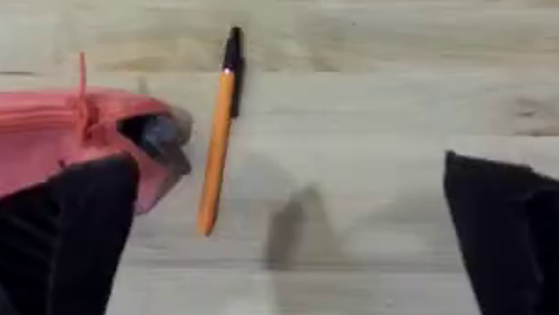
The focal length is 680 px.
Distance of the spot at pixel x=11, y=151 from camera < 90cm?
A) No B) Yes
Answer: B)
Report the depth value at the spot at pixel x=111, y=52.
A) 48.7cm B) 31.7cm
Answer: A)
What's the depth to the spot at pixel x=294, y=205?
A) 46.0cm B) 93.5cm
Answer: A)
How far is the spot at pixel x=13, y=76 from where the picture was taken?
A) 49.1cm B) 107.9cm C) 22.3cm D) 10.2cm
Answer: A)
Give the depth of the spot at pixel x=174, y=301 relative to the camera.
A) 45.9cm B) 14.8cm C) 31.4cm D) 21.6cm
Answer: A)
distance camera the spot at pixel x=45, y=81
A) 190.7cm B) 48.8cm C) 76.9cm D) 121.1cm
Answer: B)
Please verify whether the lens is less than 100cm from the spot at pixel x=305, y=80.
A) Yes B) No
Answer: A)
